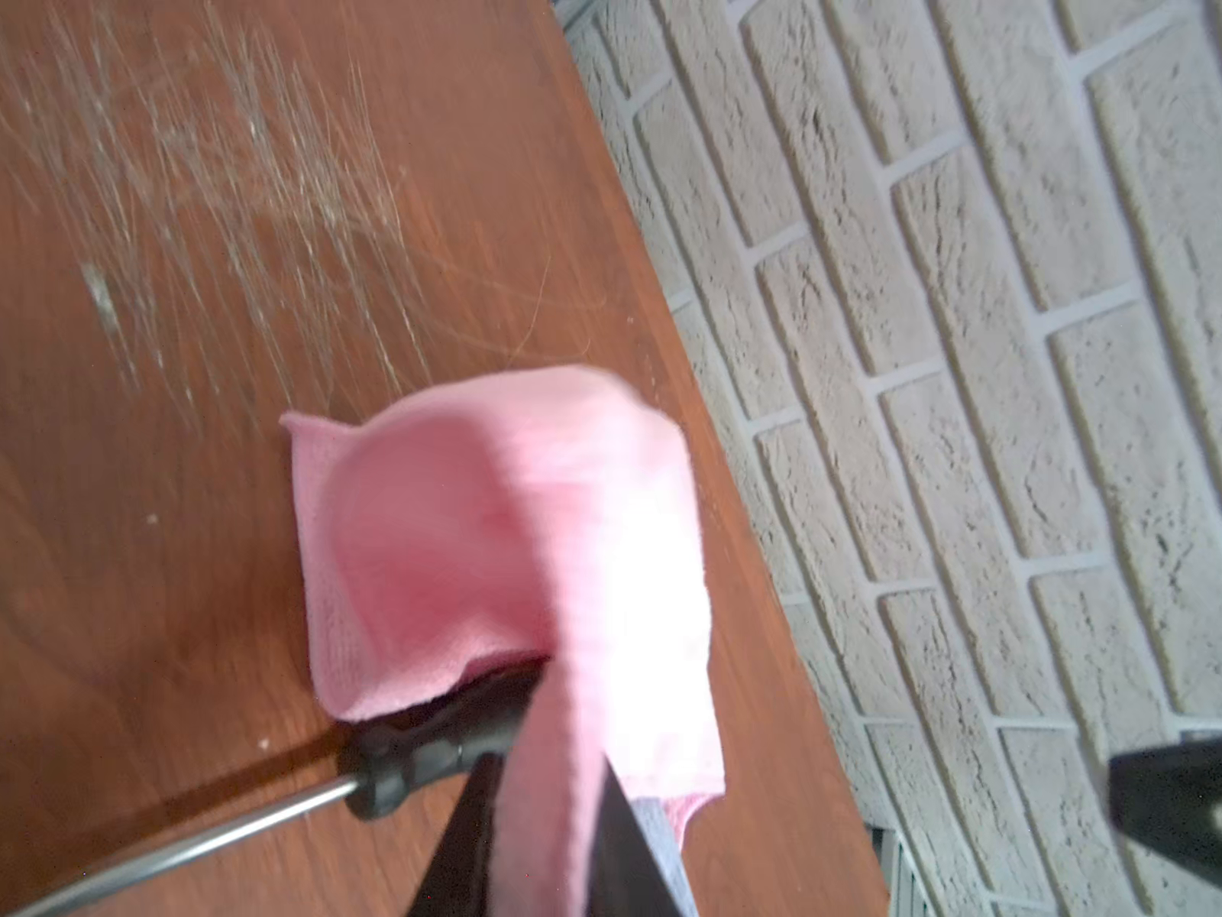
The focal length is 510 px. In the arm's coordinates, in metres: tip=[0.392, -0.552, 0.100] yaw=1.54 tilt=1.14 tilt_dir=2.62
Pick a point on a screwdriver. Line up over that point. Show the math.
Screwdriver: pixel (379, 761)
Where the gripper would land: (374, 748)
Gap right in the picture ~ 0.001 m
Gap up in the picture ~ -0.003 m
Picture right, in the arm's axes = (cos(yaw), sin(yaw)) = (cos(1.54), sin(1.54)) = (0.031, 1.000)
Picture up, in the arm's axes = (-sin(yaw), cos(yaw)) = (-1.000, 0.031)
Move = gap right * picture right + gap up * picture up = 0.001 * (0.031, 1.000) + (-0.003) * (-1.000, 0.031) = (0.003, 0.001) m
Target = tip + move = (0.392, -0.552) + (0.003, 0.001) = (0.395, -0.551) m
Length of the move = sqrt(0.003**2 + 0.001**2) = 0.003 m
Lined up before the move (within 0.02 m)? 0.003 < 0.02, so yes
